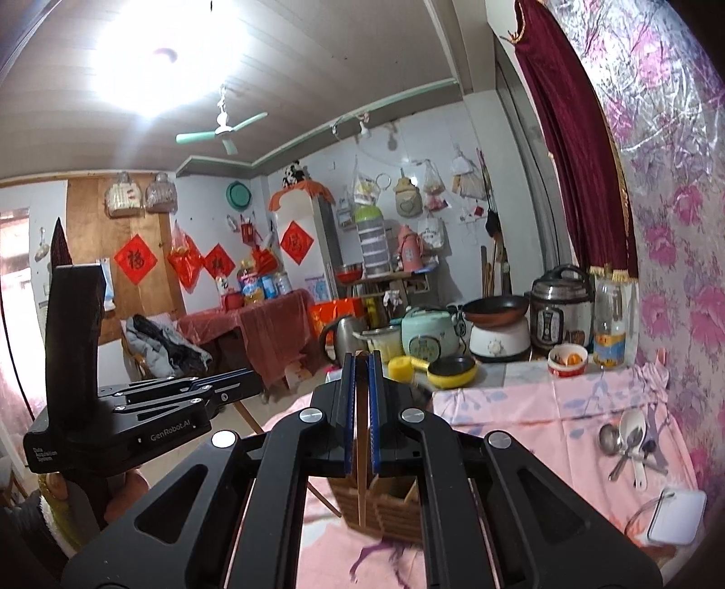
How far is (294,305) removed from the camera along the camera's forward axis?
2.258 metres

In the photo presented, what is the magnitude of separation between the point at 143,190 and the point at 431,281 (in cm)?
279.2

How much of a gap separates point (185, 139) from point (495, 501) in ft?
5.664

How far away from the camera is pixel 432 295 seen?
236.8cm

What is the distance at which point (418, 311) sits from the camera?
1.053 metres

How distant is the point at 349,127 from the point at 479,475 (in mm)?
2779

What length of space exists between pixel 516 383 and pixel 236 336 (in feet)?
6.247

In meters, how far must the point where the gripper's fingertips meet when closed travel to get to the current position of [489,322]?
0.825

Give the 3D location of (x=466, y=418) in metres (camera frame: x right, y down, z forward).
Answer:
(0.233, 0.292, 0.553)

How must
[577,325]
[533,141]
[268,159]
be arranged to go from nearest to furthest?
[577,325] < [533,141] < [268,159]

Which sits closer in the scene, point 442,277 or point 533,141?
point 533,141

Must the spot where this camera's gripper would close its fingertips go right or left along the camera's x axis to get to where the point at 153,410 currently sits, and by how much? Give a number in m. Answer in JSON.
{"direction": "left", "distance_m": 0.109}

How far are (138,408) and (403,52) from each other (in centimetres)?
210.7

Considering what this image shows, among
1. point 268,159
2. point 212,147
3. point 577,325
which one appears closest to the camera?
point 577,325

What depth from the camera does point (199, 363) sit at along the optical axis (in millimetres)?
1648

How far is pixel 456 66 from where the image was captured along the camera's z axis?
4.773ft

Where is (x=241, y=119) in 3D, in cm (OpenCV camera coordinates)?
(-97.9, -136.9, 178.7)

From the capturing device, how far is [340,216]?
2808 mm

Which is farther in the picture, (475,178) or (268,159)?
(268,159)

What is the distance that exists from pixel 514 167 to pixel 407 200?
1.020m

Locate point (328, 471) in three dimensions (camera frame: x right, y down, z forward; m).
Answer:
(-0.010, 0.051, 0.065)

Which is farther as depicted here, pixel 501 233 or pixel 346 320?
pixel 501 233

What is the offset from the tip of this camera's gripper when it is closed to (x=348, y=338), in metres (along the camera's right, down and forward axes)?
(-0.061, 0.167, 1.024)

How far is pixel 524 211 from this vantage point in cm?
190.4

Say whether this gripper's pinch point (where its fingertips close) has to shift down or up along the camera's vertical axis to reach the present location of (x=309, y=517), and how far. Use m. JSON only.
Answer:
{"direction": "down", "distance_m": 0.356}

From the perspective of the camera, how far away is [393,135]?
2.431m

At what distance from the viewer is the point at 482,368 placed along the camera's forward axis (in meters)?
0.810
